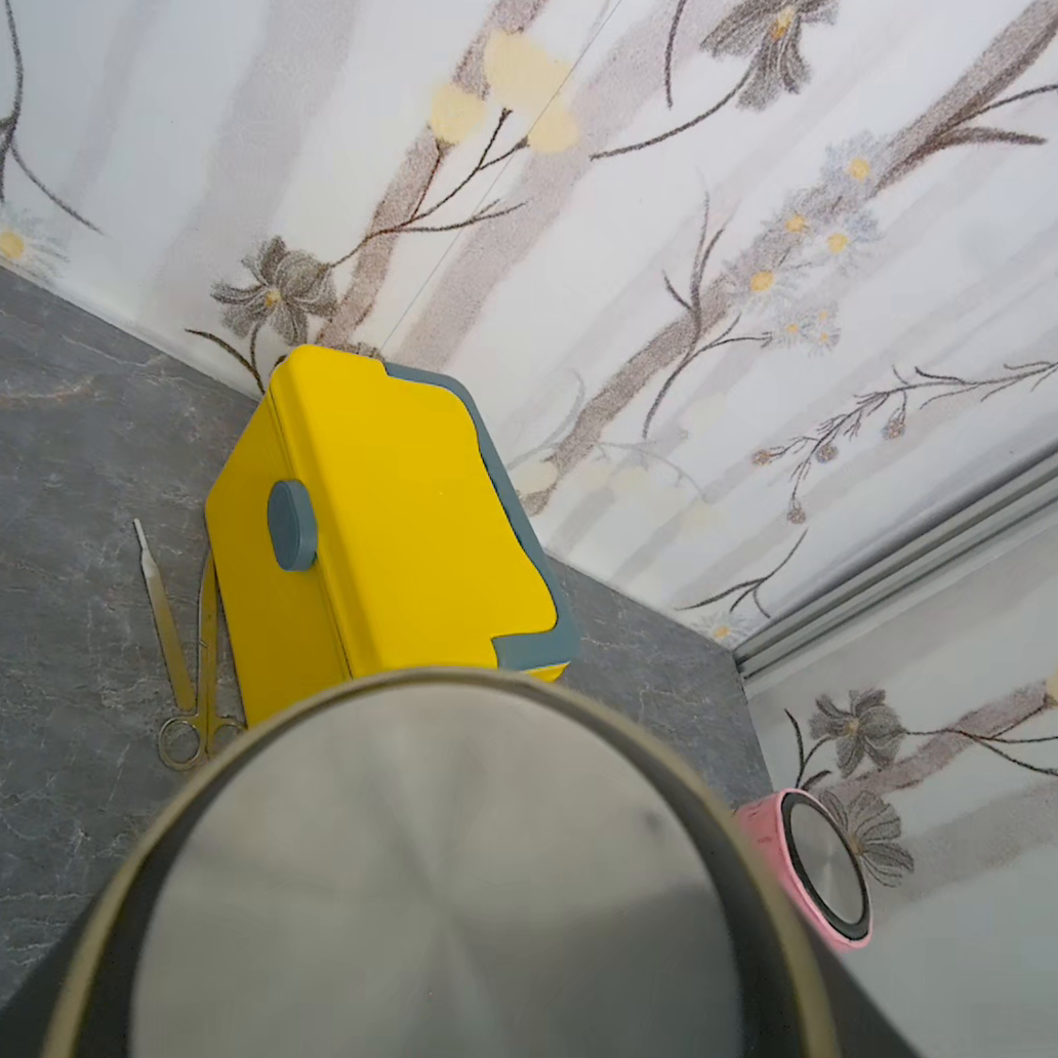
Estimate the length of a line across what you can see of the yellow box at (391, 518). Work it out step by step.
Actual size ≈ 19.6 cm
Opposite edges: (212, 546), (517, 499)
Size in the image = √((517 - 212)² + (546 - 499)²) = 309 px
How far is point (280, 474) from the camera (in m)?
0.388
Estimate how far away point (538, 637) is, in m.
0.383
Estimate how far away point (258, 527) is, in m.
0.402
